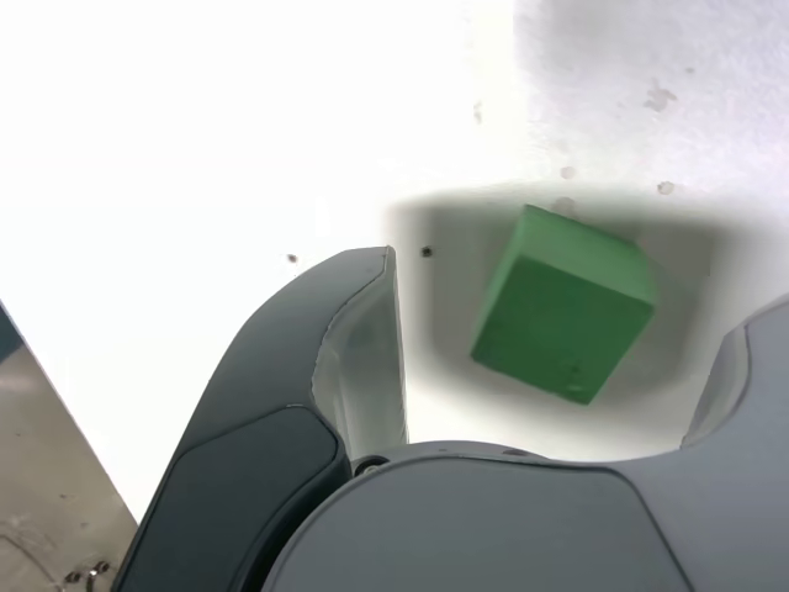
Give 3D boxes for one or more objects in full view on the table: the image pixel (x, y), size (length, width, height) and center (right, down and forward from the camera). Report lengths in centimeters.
green block: [566, 299]; [4.1, 3.9, 4.1]; [5.0, 0.0, 15.2] cm

